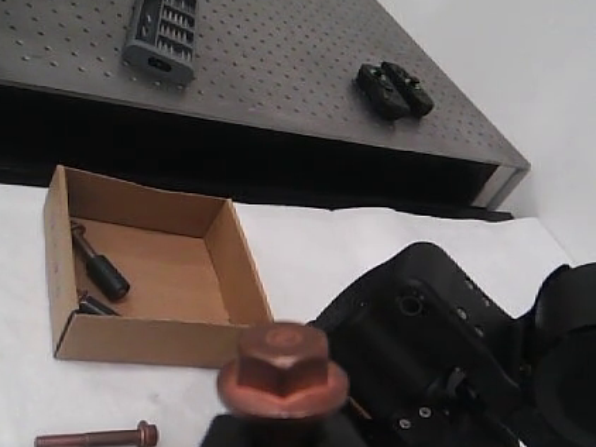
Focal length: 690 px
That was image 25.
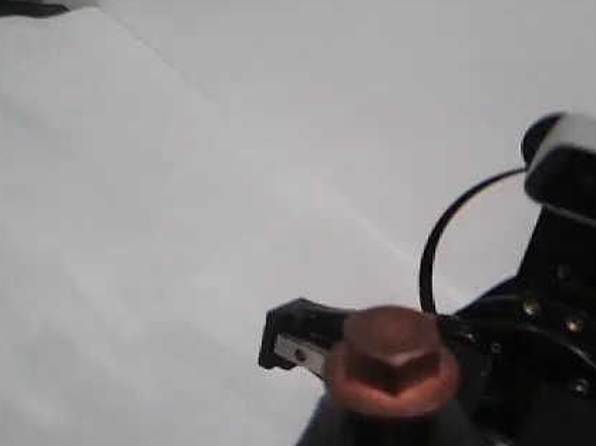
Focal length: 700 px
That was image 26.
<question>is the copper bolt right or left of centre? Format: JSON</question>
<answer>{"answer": "right"}</answer>
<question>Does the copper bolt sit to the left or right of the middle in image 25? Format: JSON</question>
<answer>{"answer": "left"}</answer>
